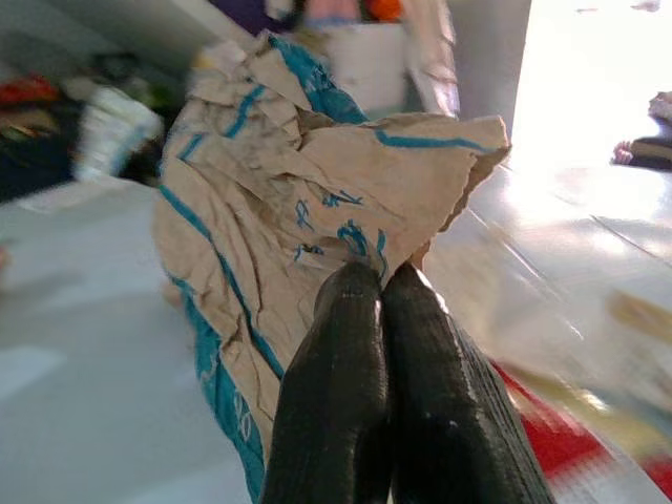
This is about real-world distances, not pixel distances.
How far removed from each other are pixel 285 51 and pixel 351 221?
8.3 cm

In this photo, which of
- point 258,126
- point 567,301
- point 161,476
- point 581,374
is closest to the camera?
point 258,126

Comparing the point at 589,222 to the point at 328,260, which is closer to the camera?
the point at 328,260

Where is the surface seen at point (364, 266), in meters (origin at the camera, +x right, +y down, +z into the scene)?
(0.006, 0.004, 0.085)

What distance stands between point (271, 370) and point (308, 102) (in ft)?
0.279

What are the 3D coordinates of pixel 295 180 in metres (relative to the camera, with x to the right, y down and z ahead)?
(-0.012, -0.019, 0.123)

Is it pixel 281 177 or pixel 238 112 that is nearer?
pixel 281 177

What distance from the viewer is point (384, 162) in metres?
0.105

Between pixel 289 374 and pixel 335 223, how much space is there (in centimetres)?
5.2

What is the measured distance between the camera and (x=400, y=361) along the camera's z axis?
6.4 cm

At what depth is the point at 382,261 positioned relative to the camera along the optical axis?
0.302 feet

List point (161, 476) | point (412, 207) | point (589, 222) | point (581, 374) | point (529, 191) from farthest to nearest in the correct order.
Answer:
point (529, 191) > point (589, 222) > point (581, 374) > point (161, 476) > point (412, 207)

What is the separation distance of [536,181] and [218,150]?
1.586 ft

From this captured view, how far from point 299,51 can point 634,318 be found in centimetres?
24.9

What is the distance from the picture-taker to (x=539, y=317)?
26.9 cm

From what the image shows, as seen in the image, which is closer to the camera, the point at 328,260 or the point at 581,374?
the point at 328,260

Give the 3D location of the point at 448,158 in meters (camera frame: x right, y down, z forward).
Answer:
(0.025, -0.020, 0.095)

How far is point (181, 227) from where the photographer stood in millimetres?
159

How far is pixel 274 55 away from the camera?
141 mm

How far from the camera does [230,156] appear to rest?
0.492 feet

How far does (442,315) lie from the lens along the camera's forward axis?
71mm

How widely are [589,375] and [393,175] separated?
182mm

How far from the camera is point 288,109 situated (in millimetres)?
139
